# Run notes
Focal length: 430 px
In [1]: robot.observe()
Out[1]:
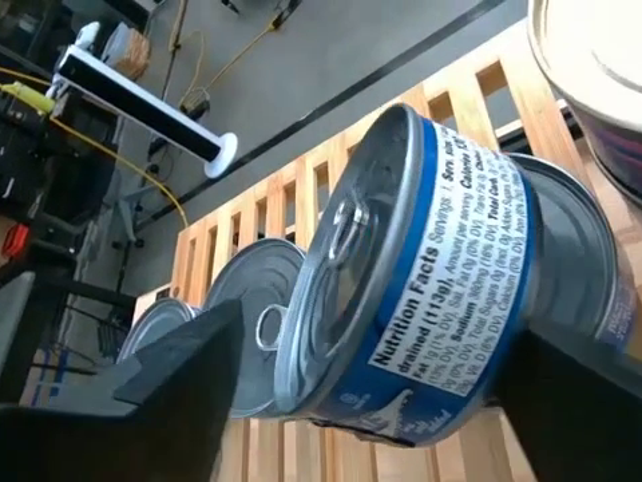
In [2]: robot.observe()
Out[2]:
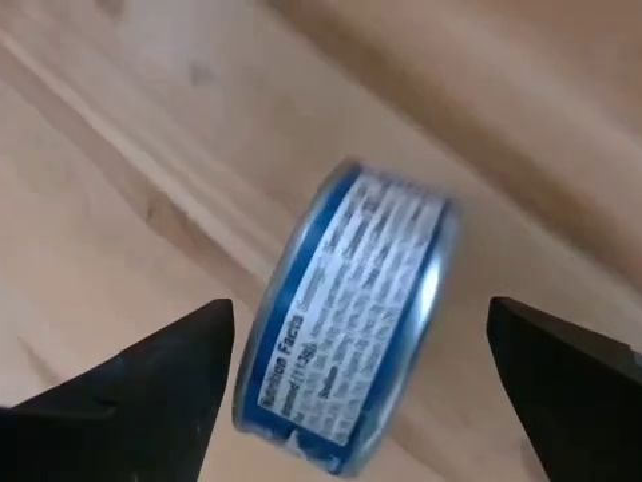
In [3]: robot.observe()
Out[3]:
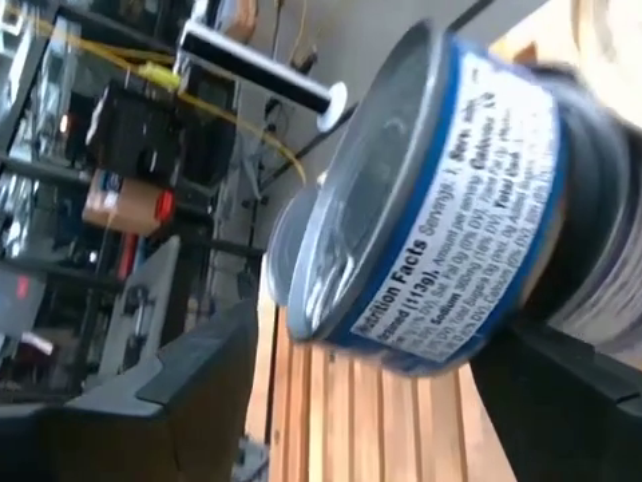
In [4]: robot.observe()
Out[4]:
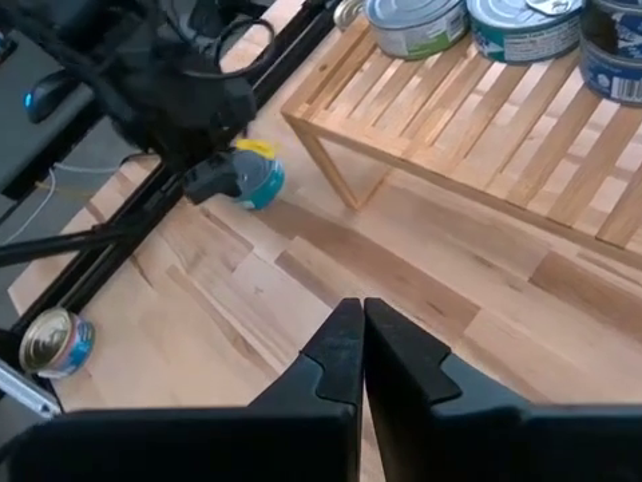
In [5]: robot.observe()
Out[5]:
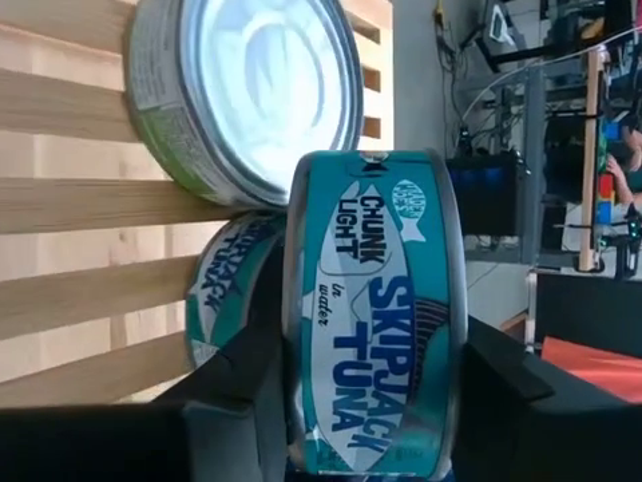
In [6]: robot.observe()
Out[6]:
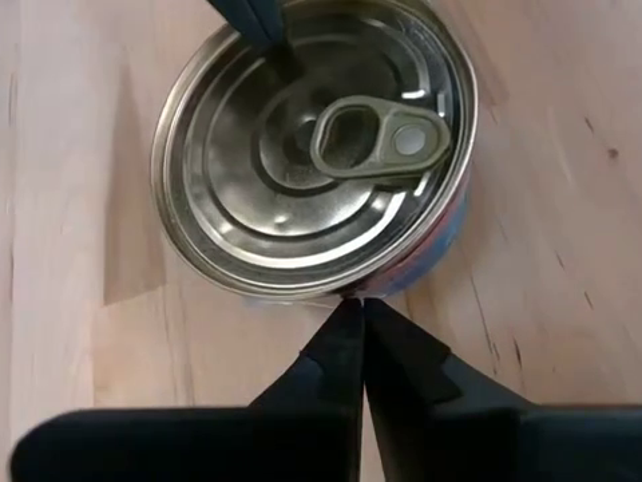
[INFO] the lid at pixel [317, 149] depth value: 0.10 m
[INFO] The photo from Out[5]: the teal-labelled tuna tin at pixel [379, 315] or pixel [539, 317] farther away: pixel [539, 317]
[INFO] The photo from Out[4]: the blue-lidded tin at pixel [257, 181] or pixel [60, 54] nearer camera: pixel [60, 54]
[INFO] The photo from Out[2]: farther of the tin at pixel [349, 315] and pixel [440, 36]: pixel [440, 36]
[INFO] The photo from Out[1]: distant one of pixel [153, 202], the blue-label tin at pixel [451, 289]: pixel [153, 202]
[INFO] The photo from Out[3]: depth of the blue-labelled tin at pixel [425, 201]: 0.08 m
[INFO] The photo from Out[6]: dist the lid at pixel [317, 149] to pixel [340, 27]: 0.04 m
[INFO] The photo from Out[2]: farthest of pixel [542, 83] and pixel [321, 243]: pixel [542, 83]
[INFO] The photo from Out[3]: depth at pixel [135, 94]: 2.16 m
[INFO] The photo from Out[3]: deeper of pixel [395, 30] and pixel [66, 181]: pixel [66, 181]
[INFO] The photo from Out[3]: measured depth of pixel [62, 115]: 3.24 m
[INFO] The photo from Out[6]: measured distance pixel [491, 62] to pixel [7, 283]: 0.22 m
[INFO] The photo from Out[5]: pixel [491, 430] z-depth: 0.07 m
